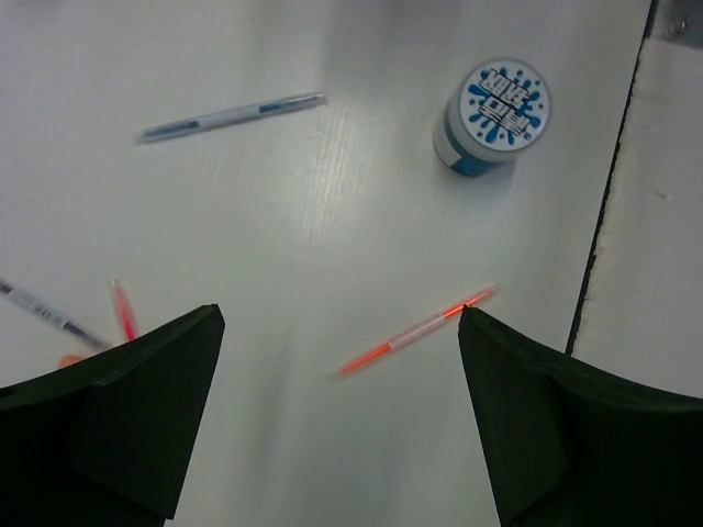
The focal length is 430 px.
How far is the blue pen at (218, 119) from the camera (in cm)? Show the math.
Actual span ≈ 15.2 cm
Opposite edges: (137, 138), (326, 96)
Apparent span = √((326 − 137)² + (138 − 96)²) = 194 px
Distance from the camera = focal length × actual span ÷ apparent span = 430 × 15.2 ÷ 194 = 33.7 cm
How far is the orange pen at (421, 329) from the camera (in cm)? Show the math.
Actual span ≈ 15.0 cm
Opposite edges: (330, 378), (497, 289)
Apparent span = √((497 − 330)² + (378 − 289)²) = 189 px
Distance from the camera = focal length × actual span ÷ apparent span = 430 × 15.0 ÷ 189 = 34.1 cm
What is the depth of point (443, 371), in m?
0.34
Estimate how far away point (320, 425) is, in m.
0.34
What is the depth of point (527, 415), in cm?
9.1
